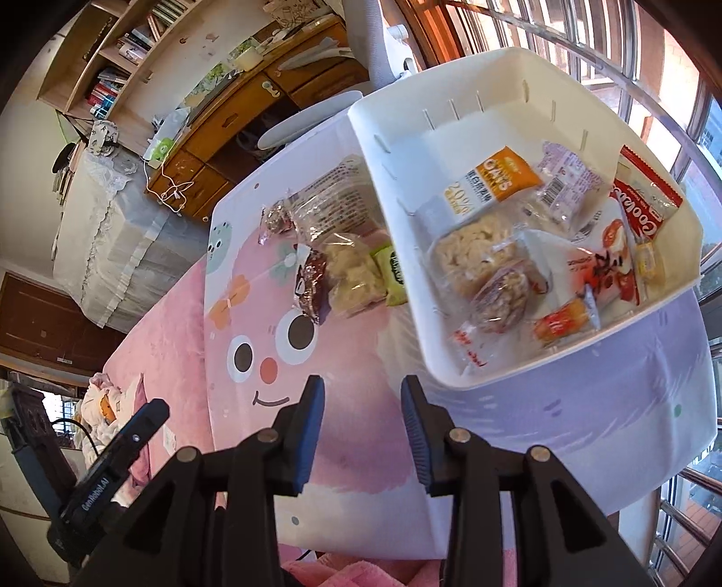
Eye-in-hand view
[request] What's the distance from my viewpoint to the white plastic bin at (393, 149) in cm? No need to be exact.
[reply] 32
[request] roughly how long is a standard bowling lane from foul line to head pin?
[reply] About 18 m (60 ft)
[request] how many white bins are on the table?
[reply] There is one white bin on the table.
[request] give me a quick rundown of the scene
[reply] A table with a pink cartoon-face cover holds a white plastic bin with packaged snacks in it, and more wrapped snacks lie beside the bin. Black gripper fingers reach in from the bottom. Behind the table there's a wooden desk with shelves, and a metal-barred window is on the right.
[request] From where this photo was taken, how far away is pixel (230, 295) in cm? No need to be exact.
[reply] 42
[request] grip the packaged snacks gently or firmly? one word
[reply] Gently
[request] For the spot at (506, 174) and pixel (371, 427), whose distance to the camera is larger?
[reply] pixel (371, 427)
